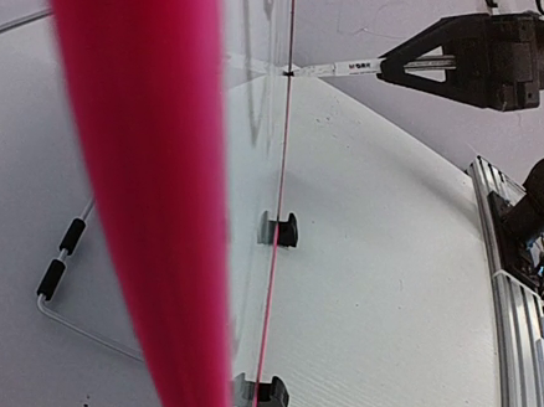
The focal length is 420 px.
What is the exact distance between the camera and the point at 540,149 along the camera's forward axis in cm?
69.1

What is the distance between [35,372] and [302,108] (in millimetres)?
471

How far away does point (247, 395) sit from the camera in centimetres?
23.7

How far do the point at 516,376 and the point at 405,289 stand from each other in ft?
0.53

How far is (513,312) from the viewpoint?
450 mm

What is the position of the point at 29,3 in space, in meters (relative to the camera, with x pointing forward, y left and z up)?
(0.495, 0.342, 0.299)

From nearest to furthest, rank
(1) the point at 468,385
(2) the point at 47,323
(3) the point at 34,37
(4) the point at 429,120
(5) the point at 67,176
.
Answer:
1. (2) the point at 47,323
2. (5) the point at 67,176
3. (1) the point at 468,385
4. (3) the point at 34,37
5. (4) the point at 429,120

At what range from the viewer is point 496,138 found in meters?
0.71

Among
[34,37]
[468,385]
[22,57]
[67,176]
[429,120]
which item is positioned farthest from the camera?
[429,120]

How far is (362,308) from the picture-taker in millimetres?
357

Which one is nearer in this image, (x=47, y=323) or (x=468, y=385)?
(x=47, y=323)

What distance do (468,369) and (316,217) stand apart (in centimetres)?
21.6

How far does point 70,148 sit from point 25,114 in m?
0.07

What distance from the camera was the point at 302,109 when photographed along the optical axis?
0.57m

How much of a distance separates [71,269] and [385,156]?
17.77 inches

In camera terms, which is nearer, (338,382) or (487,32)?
(487,32)

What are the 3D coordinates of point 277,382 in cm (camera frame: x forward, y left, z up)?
(24.3, -0.5, -10.9)

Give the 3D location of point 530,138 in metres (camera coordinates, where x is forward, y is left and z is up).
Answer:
(0.687, -0.485, 0.125)

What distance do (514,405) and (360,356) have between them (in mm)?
195

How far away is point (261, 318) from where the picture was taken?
0.970 ft

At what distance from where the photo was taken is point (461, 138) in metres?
0.72

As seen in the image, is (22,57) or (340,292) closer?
(340,292)

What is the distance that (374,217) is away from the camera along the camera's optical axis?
0.46 m
